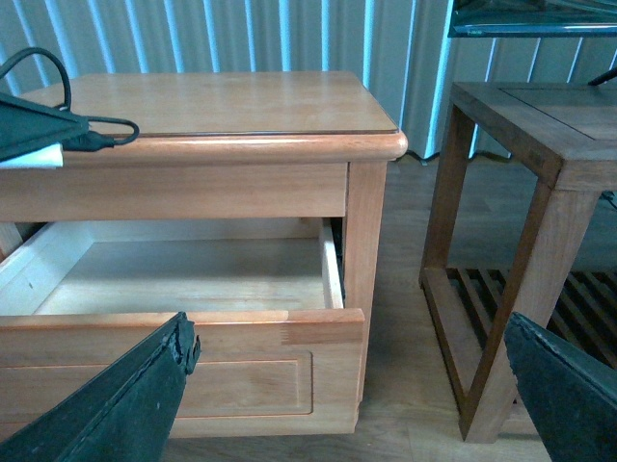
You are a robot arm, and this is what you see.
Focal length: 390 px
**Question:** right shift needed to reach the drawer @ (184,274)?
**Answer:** no

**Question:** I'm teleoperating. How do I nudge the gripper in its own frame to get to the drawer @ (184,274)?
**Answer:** 17.3 centimetres left / 22.8 centimetres down / 33.5 centimetres forward

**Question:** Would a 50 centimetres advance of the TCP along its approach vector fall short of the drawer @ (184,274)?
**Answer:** no

